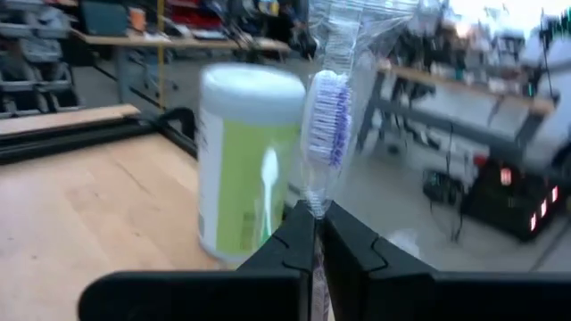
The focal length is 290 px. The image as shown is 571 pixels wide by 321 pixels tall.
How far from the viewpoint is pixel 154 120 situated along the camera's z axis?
60.9 centimetres

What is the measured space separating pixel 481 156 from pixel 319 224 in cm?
264.8

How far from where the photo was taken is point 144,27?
2.112m

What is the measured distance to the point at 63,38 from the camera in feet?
5.444

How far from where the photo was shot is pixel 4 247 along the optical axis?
1.039ft

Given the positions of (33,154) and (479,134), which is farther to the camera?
(479,134)

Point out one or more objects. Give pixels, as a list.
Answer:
- wrapped toothbrush [327, 125]

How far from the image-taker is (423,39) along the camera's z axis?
2523 millimetres

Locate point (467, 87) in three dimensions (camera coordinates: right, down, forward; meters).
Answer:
(1.303, -0.531, 2.060)

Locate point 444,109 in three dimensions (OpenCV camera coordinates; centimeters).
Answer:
(140.2, -46.5, 254.7)

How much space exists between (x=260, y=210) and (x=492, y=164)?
2219 mm

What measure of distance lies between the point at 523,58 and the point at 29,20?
11.197 feet

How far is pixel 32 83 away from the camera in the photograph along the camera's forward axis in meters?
1.635

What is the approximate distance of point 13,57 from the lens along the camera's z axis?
1.550m

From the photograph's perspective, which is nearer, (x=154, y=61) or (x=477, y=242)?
(x=477, y=242)

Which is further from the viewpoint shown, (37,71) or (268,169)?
(37,71)

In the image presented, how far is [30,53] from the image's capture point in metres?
1.572

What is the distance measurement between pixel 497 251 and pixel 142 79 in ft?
12.051
